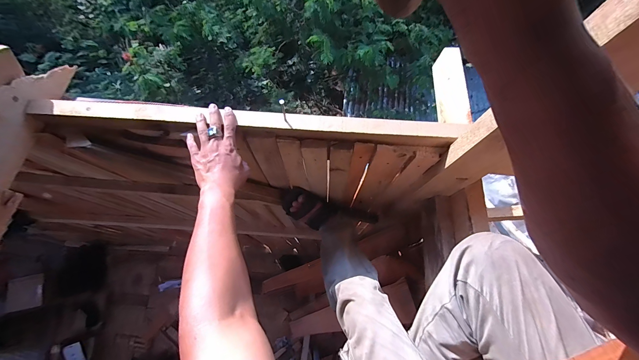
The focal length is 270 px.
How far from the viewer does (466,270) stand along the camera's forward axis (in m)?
0.455

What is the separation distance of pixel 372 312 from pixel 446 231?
275 mm

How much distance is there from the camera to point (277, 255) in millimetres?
2498

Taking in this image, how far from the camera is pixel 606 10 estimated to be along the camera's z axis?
225 mm

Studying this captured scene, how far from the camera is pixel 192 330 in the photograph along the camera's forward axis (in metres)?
0.247

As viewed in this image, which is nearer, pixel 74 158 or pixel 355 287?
pixel 355 287

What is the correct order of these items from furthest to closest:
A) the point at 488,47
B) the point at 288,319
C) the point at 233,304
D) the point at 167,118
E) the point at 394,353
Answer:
the point at 288,319 > the point at 167,118 > the point at 394,353 > the point at 233,304 > the point at 488,47

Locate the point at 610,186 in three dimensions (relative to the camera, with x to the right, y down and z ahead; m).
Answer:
(0.144, 0.003, 0.135)

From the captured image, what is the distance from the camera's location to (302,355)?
2.195m

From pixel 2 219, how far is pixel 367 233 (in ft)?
3.346

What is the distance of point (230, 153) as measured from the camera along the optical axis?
469mm

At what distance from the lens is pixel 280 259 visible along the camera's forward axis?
2.500 metres

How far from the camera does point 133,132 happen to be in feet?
1.817

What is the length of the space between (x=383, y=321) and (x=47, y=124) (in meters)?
0.763

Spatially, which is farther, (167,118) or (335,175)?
(335,175)

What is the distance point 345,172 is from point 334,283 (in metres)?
0.256

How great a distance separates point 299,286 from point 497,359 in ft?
6.683

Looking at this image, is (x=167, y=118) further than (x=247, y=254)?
No

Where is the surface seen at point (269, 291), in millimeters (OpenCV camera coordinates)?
(-430, 964, 2356)

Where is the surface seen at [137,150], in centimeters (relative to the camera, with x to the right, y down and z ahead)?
(-40.4, -6.6, 60.5)

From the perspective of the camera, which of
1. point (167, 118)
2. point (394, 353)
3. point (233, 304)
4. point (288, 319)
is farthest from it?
point (288, 319)

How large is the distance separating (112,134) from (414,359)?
0.712 m

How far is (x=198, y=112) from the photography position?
0.502 metres
